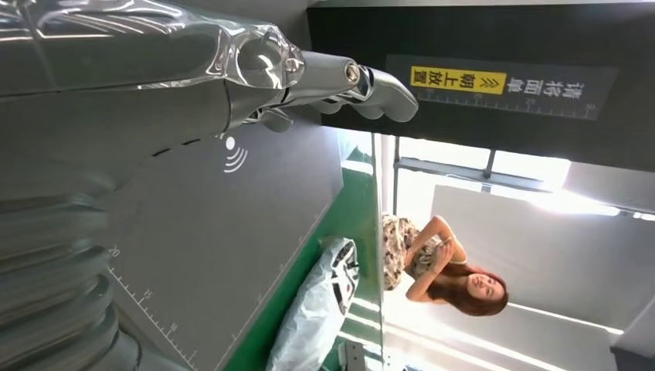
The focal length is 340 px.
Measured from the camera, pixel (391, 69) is 33.7 cm away.
